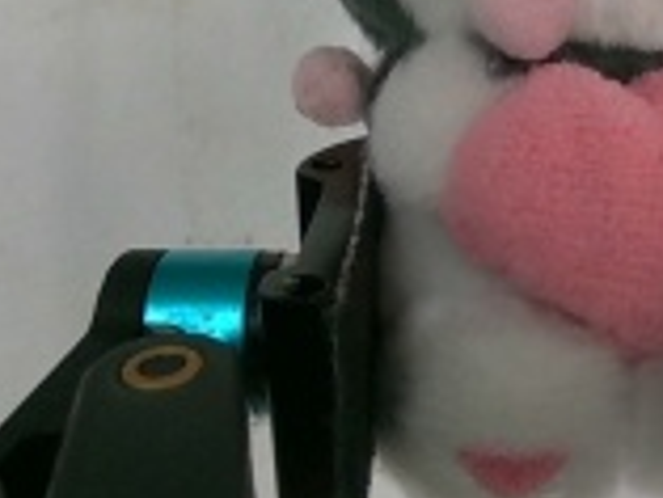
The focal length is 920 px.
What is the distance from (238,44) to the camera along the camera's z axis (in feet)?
0.649

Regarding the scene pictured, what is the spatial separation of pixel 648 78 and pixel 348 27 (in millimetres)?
123

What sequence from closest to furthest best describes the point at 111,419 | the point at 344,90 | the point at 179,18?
the point at 111,419 → the point at 344,90 → the point at 179,18

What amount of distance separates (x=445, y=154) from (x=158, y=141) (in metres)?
0.126

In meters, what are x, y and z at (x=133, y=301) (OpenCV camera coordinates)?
(-0.017, 0.004, 0.084)

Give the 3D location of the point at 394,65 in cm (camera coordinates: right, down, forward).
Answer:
(0.6, -1.7, 8.6)

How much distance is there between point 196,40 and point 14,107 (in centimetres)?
4.1

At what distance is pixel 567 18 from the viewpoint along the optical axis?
75 mm

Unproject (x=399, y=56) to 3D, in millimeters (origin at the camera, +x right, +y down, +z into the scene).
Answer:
(6, -18, 85)

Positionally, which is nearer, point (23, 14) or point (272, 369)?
point (272, 369)

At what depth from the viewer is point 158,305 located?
8.3cm

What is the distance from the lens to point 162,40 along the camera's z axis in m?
0.200

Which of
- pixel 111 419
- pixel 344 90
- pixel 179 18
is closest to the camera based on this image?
pixel 111 419

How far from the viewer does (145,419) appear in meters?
0.066

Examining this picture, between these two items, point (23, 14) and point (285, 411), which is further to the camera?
point (23, 14)

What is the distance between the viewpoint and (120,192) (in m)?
0.197

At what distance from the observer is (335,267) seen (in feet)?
0.262

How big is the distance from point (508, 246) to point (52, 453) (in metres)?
0.040

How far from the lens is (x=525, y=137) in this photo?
75 millimetres

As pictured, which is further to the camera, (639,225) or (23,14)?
(23,14)

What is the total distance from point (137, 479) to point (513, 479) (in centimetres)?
4.2

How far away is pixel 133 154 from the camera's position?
0.198m
